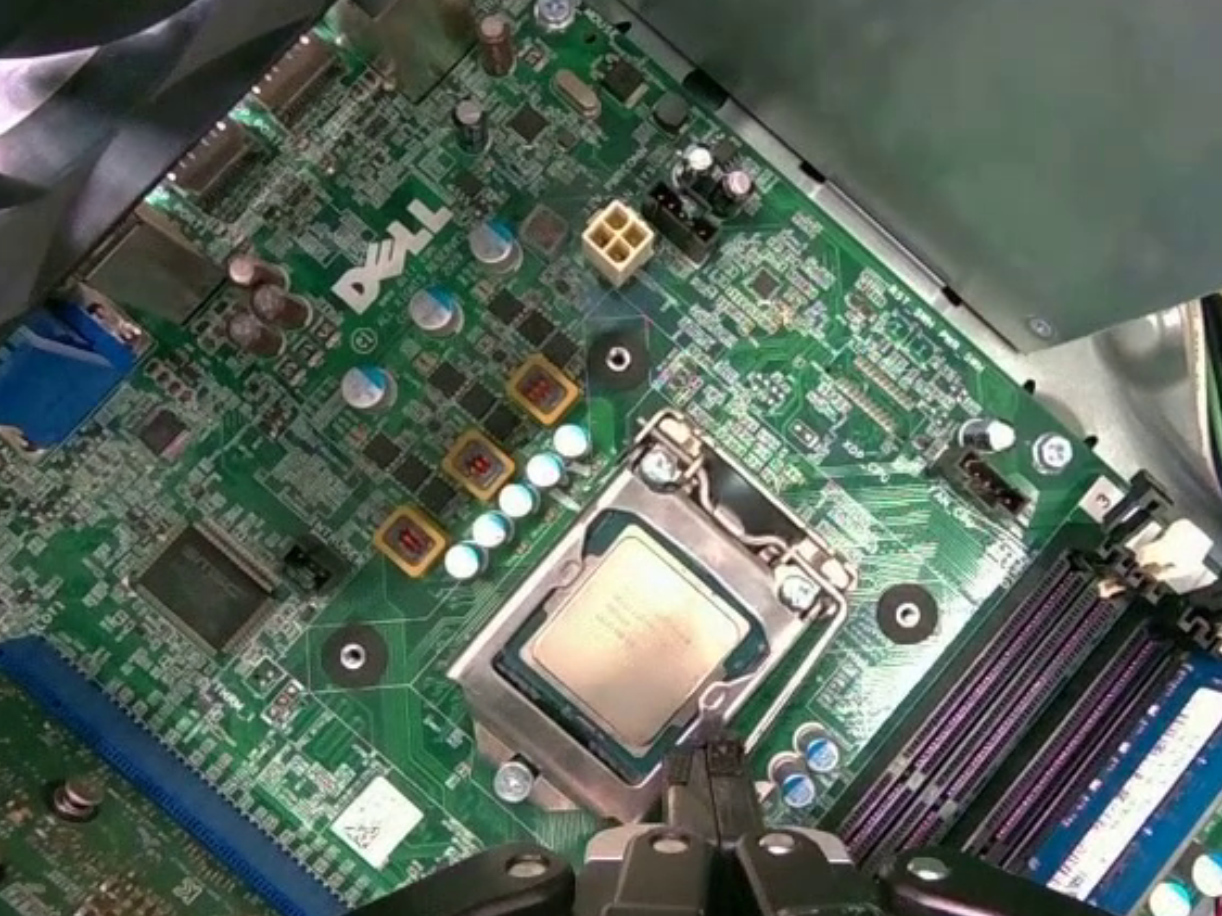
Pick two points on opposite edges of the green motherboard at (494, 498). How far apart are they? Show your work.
True size: about 15.9 cm
Edge pixels: (227, 797), (783, 176)
Size in the image = sqrt((783 - 227)^2 + (797 - 176)^2) = 834 px
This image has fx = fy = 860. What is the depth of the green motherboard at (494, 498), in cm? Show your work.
Depth = focal length * true size / size in the image = 860 * 15.9 / 834 = 16.4 cm
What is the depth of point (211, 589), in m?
0.158
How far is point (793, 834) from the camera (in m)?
0.115
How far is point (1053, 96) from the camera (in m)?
0.116
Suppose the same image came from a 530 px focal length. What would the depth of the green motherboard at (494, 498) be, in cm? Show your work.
Depth = focal length * true size / size in the image = 530 * 15.9 / 834 = 10.1 cm
